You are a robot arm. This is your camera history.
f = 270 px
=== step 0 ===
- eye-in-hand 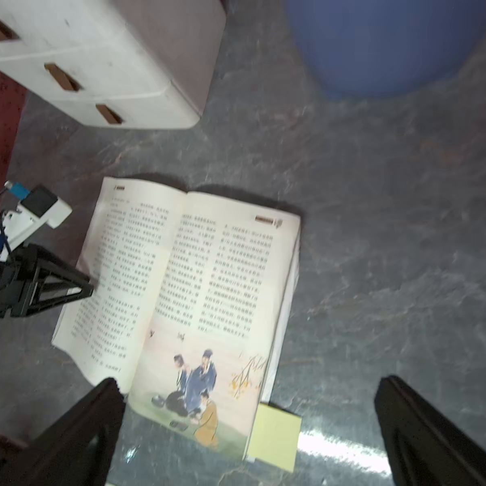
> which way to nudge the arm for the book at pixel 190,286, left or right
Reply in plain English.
Left.
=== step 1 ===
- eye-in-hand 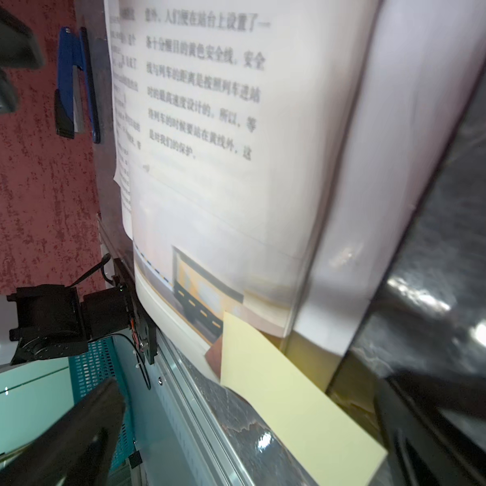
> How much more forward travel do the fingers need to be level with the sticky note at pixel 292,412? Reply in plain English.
Still 0.8 inches.
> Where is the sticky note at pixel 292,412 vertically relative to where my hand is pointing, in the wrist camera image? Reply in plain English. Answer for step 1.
It's 1.6 inches down.
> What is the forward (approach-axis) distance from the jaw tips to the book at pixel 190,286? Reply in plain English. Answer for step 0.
8.5 inches or so.
